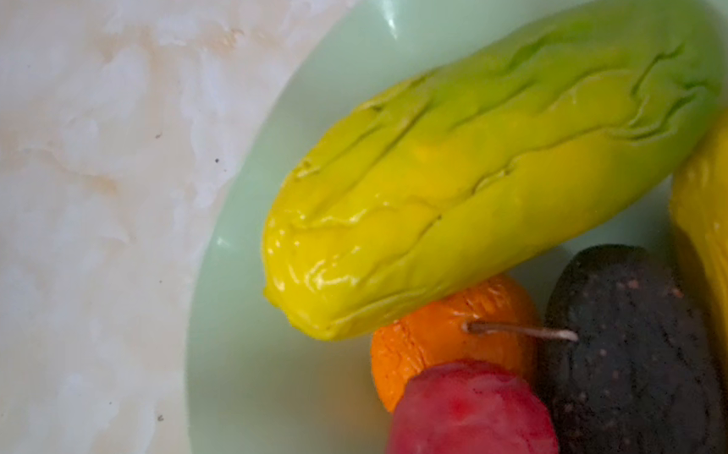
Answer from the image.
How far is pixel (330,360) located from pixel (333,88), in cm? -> approximately 7.1 cm
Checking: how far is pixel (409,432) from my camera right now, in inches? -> approximately 4.7 in
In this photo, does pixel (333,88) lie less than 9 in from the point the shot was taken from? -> yes
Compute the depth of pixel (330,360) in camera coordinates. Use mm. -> approximately 165 mm
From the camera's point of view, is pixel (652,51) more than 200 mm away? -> no
